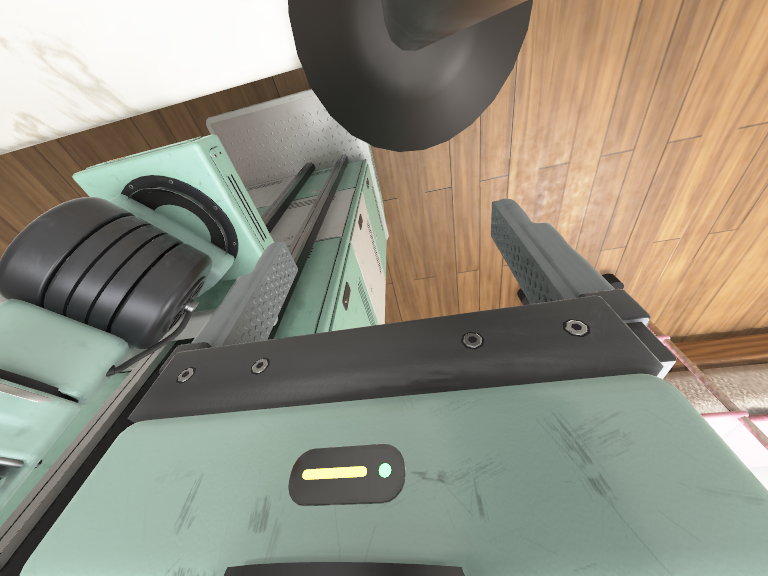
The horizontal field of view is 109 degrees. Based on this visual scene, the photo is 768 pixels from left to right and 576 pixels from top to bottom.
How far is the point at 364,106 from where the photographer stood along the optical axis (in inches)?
12.73

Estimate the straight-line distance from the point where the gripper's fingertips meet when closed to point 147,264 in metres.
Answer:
0.241

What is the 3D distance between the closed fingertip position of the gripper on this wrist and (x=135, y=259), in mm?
245

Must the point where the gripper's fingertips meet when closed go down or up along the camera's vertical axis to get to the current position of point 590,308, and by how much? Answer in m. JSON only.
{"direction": "down", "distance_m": 0.032}

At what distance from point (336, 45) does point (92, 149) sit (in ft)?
5.324

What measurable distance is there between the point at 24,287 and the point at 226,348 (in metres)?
0.288

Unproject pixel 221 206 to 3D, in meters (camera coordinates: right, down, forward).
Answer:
(-0.202, -0.101, 0.340)

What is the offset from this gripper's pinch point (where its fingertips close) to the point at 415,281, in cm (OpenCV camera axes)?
(19.2, -1.3, 152.6)

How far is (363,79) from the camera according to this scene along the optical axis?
11.67 inches

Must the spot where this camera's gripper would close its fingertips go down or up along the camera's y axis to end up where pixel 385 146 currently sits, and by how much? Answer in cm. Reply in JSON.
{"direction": "up", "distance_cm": 16.5}

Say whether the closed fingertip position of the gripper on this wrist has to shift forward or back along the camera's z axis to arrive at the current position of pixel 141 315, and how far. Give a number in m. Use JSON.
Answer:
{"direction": "forward", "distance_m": 0.098}

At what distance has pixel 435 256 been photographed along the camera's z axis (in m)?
1.559

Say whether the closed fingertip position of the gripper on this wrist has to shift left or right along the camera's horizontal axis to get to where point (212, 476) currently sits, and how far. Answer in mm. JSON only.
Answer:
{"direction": "left", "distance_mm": 31}

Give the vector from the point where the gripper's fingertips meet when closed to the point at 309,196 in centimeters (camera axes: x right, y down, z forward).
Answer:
(-23.2, -25.6, 69.7)

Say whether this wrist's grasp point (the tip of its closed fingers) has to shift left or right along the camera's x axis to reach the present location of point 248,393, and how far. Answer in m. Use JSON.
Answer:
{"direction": "left", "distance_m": 0.031}

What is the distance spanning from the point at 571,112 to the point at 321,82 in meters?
1.238

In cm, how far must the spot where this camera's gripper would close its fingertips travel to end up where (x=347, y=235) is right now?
46.1

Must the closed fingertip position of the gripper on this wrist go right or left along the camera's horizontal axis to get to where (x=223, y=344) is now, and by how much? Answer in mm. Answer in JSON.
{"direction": "left", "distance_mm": 58}

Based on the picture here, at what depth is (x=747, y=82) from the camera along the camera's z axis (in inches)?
40.85

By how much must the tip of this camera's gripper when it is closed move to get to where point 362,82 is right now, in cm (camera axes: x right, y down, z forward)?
(-2.5, -19.8, 14.9)
